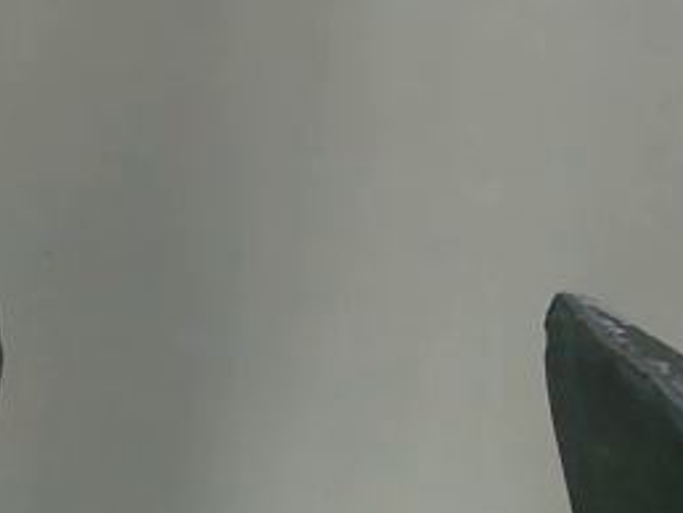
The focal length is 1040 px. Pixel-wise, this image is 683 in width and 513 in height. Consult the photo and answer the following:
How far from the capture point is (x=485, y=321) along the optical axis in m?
0.41

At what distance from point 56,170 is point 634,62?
239 millimetres

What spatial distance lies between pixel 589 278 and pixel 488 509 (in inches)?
3.88

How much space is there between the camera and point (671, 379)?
0.369 ft

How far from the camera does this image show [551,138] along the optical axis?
42.5cm

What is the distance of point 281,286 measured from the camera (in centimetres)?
40.2

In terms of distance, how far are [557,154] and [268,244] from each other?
0.404 ft

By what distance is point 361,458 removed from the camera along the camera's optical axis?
401 millimetres

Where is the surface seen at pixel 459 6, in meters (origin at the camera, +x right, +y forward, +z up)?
(0.048, 0.423, 0.103)

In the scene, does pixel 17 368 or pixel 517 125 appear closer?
pixel 17 368

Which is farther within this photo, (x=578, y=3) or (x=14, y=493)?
(x=578, y=3)

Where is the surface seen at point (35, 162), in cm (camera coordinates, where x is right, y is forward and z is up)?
(-11.8, 39.0, 3.6)

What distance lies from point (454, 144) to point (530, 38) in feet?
0.18

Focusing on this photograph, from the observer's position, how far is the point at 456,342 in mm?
411

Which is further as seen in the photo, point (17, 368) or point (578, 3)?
point (578, 3)

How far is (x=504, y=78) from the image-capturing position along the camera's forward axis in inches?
16.67

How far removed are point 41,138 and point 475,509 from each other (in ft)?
0.72

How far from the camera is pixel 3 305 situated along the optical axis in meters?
0.38

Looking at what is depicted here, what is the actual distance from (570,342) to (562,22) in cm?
31.5

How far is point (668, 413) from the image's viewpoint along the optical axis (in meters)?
0.11

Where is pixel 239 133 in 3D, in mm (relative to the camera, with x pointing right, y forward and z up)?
(-40, 404, 49)
